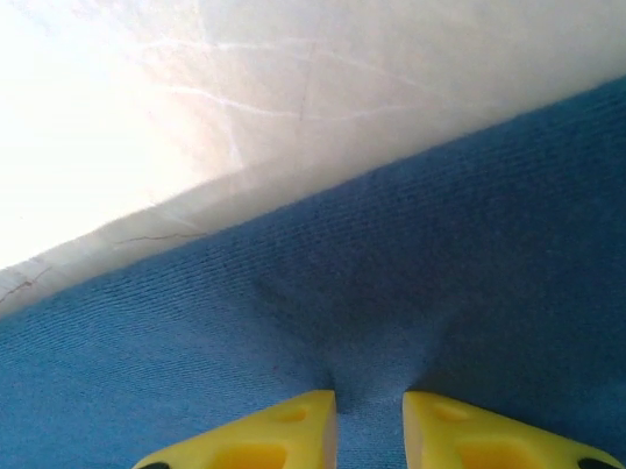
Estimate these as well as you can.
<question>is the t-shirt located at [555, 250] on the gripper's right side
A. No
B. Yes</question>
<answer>B</answer>
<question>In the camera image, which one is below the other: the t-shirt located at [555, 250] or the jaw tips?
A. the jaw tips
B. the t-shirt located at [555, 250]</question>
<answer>A</answer>
